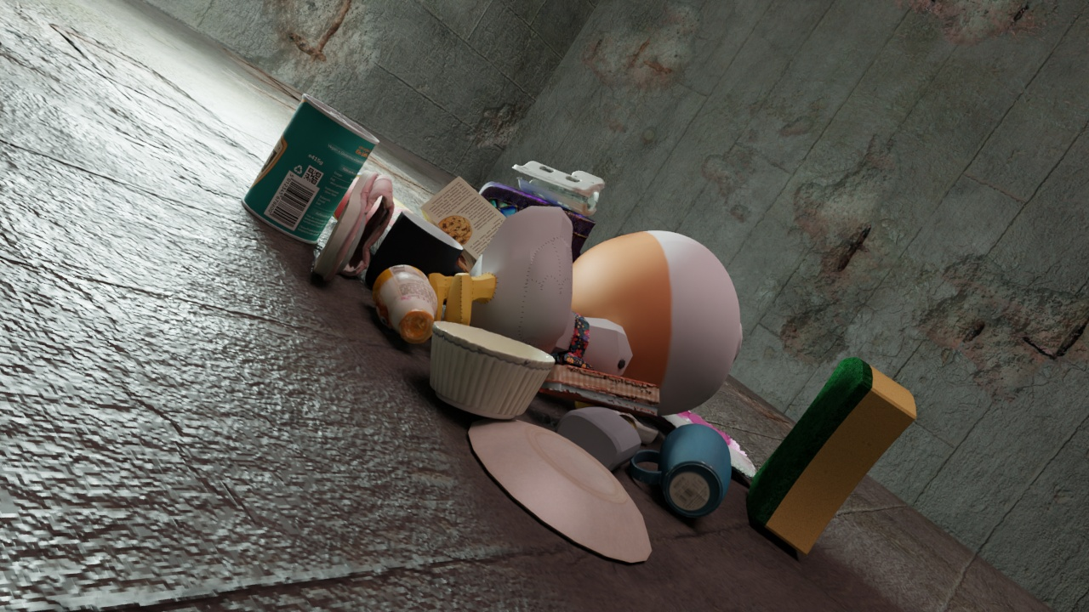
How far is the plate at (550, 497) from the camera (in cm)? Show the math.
Edge pixels: (475, 423), (646, 560)
Physical size across the view ≈ 19.0 cm
Size in pixels = √((646 - 475)² + (560 - 423)²) = 219 px
Focal length ≈ 780 px
Distance from the camera = focal length × physical size / size in pixels = 780 × 19.0 / 219 = 67.7 cm
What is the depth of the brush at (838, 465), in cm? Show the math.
Edge pixels: (887, 375), (769, 532)
Physical size across the view ≈ 26.0 cm
Size in pixels = √((887 - 769)² + (532 - 375)²) = 196 px
Distance from the camera = focal length × physical size / size in pixels = 780 × 26.0 / 196 = 103.5 cm
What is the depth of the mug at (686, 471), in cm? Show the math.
Edge pixels: (640, 450), (712, 512)
Physical size across the view ≈ 10.5 cm
Size in pixels = √((712 - 640)² + (512 - 450)²) = 95 px
Distance from the camera = focal length × physical size / size in pixels = 780 × 10.5 / 95 = 86.2 cm
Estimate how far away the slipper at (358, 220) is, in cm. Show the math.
Edge pixels: (378, 174), (327, 282)
Physical size across the view ≈ 13.9 cm
Size in pixels = √((378 - 327)² + (282 - 174)²) = 119 px
Distance from the camera = focal length × physical size / size in pixels = 780 × 13.9 / 119 = 91.1 cm
